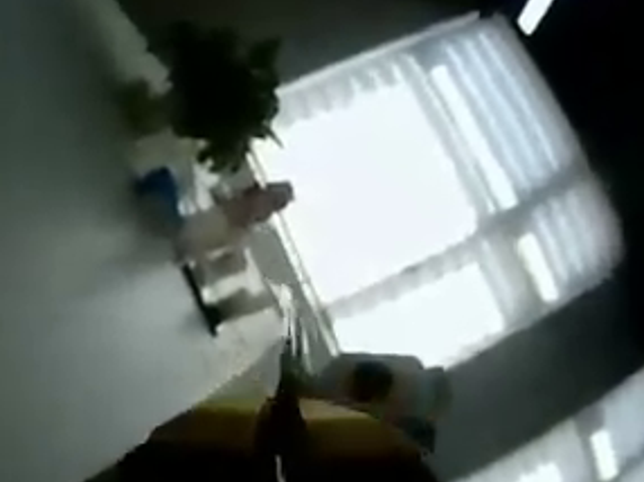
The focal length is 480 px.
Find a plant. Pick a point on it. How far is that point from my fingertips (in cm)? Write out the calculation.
Where the fingertips would meet: pixel (275, 369), depth ≈ 12.4 cm
Plant: pixel (221, 75), depth ≈ 106.3 cm
Ahead = object depth − fingertip depth = 106.3 − 12.4 = 93.9 cm
Right of the fingertips ≈ -14.2 cm
Down from the fingertips ≈ -30.1 cm
Total distance = √(ahead² + right² + down²) = √(93.9² + (-14.2)² + (-30.1)²) = 99.6 cm
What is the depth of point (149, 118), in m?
0.999
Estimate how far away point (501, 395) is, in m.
2.159
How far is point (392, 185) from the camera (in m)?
2.443
